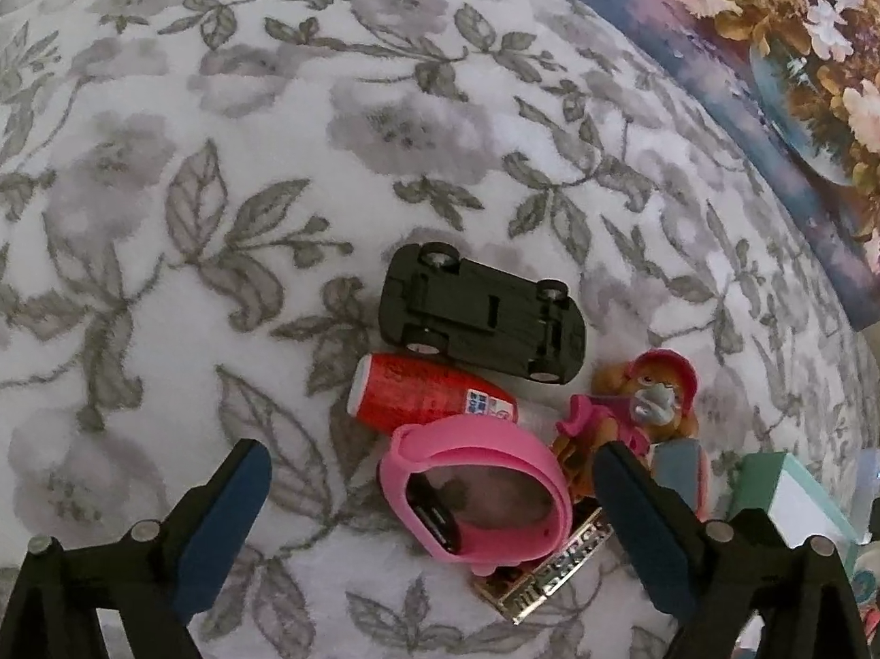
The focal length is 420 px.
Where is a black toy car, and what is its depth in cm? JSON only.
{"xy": [443, 305], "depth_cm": 12.7}
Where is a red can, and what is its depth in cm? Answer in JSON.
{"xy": [394, 390], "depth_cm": 12.3}
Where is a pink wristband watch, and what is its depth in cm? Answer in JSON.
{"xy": [465, 439], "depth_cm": 10.5}
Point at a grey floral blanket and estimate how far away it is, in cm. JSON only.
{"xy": [167, 145], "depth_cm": 13.5}
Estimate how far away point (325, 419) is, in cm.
13.3
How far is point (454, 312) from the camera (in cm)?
12.8
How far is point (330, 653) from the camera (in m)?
0.11
